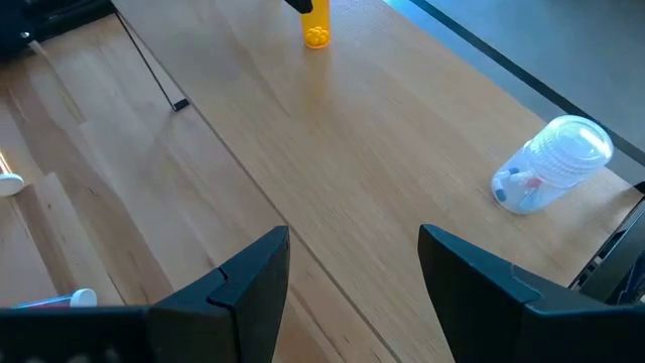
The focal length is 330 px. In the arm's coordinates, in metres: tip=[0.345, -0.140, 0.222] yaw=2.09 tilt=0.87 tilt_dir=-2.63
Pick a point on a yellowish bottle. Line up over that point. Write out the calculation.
Yellowish bottle: pixel (316, 29)
Spot straight below the gripper: (346, 288)
Offset right in the picture ≈ -0.021 m
Offset up in the picture ≈ 0.192 m
Picture right, in the arm's axes = (cos(yaw), sin(yaw)) = (cos(2.09), sin(2.09)) = (-0.496, 0.868)
Picture up, in the arm's axes = (-sin(yaw), cos(yaw)) = (-0.868, -0.496)
Move = offset right * picture right + offset up * picture up = -0.021 * (-0.496, 0.868) + 0.192 * (-0.868, -0.496) = (-0.156, -0.113) m
Target = tip + move = (0.345, -0.140) + (-0.156, -0.113) = (0.189, -0.253) m
Length of the move = sqrt((-0.156)^2 + (-0.113)^2) = 0.193 m
Lined up to begin with (within 0.02 m)? 0.193 >= 0.02, so no
